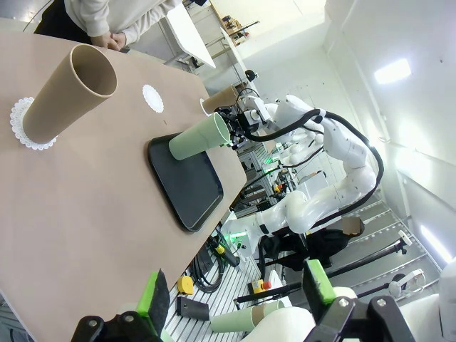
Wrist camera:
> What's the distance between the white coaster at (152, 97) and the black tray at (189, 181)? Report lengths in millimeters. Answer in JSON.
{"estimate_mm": 273}
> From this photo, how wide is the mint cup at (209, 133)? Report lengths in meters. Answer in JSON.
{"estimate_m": 0.070}
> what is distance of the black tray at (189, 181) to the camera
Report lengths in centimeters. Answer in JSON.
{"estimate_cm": 74.0}
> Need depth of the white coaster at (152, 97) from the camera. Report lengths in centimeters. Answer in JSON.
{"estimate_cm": 72.7}
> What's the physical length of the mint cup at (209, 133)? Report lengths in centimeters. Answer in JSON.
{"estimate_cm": 17.1}
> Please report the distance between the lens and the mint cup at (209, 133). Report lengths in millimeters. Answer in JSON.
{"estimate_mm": 647}
